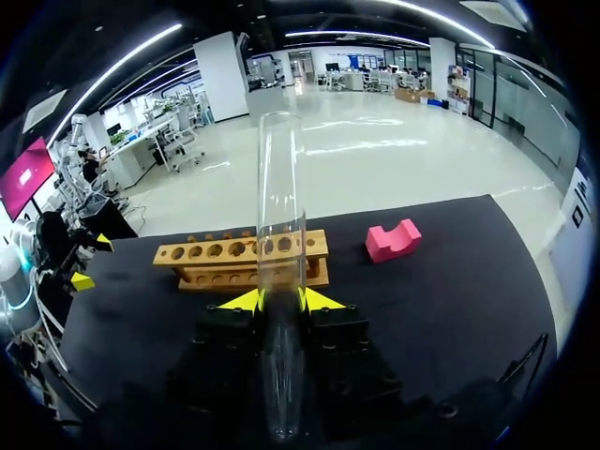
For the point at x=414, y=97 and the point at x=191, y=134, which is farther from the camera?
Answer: the point at x=414, y=97
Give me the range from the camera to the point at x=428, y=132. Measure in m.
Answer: 2.56 metres
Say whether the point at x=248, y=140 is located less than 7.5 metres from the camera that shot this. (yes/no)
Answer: yes
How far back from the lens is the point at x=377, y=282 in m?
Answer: 0.25 metres
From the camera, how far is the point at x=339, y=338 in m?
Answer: 0.07 metres
